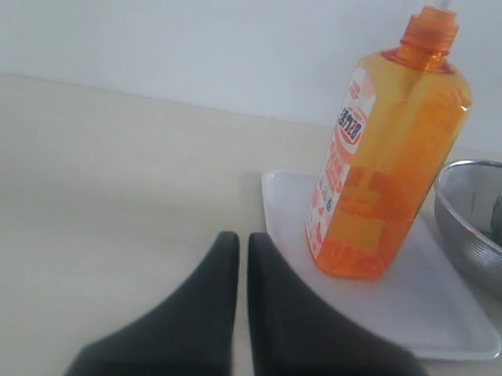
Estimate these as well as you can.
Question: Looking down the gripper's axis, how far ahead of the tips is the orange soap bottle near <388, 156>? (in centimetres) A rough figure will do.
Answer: 18

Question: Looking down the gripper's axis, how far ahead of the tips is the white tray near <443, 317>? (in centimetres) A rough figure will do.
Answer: 18

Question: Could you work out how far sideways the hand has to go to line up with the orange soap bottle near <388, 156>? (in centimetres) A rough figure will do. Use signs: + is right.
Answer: 10

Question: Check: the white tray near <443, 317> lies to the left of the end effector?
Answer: No

